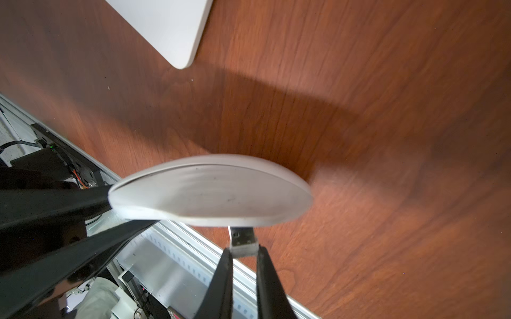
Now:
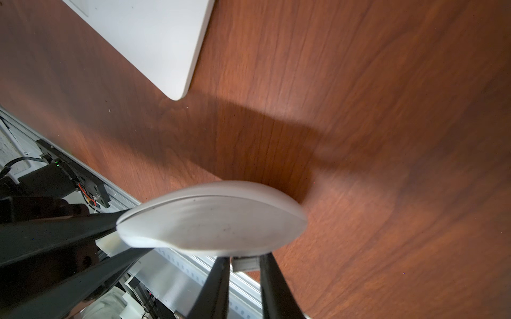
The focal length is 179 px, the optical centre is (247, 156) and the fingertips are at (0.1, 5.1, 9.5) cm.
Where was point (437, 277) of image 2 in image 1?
[454, 264]
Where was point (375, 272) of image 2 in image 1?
[386, 260]
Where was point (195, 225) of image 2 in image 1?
[197, 194]
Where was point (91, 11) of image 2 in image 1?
out of view
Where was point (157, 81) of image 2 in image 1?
[160, 46]
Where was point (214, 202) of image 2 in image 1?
[218, 171]
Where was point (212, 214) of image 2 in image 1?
[216, 184]
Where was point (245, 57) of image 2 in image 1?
[259, 18]
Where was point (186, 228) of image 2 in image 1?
[187, 197]
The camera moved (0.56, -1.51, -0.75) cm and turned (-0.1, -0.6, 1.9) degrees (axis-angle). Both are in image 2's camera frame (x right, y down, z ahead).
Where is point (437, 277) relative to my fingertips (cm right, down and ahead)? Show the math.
In image 1: (454, 264)
Lens distortion: small
Without the rotation = (454, 264) rotated by (0.1, 0.6, -1.9) degrees = (462, 258)
Parallax in x = 462 − 437 = 25 px
Pixels from centre = 462 − 247 = 215 px
Depth = (focal length × move right − pixels from centre × move ahead) ÷ parallax = (179 × 0.56 − 215 × (-0.75)) ÷ 25 = (100.24 − (-161.25)) ÷ 25 = 261.49 ÷ 25 = 10.5 cm
Right of the camera ≈ 11.2 cm
Down from the camera ≈ 6.6 cm
From the fingertips = (right, down, depth) − fingertips = (11.2, 6.6, 10.5) − (0.1, 5.1, 9.5) = (11.1, 1.5, 1.0) cm
Is that point where the fingertips would close? no
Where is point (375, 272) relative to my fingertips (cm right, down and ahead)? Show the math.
In image 1: (386, 260)
Lens distortion: small
Without the rotation = (386, 260) rotated by (0.1, 0.6, -1.9) degrees = (392, 256)
Parallax in x = 392 − 375 = 17 px
Pixels from centre = 392 − 247 = 145 px
Depth = (focal length × move right − pixels from centre × move ahead) ÷ parallax = (179 × 0.56 − 145 × (-0.75)) ÷ 17 = (100.24 − (-108.75)) ÷ 17 = 208.99 ÷ 17 = 12.3 cm
Right of the camera ≈ 8.9 cm
Down from the camera ≈ 7.5 cm
From the fingertips = (right, down, depth) − fingertips = (8.9, 7.5, 12.3) − (0.1, 5.1, 9.5) = (8.8, 2.4, 2.8) cm
Is that point where the fingertips would close? no
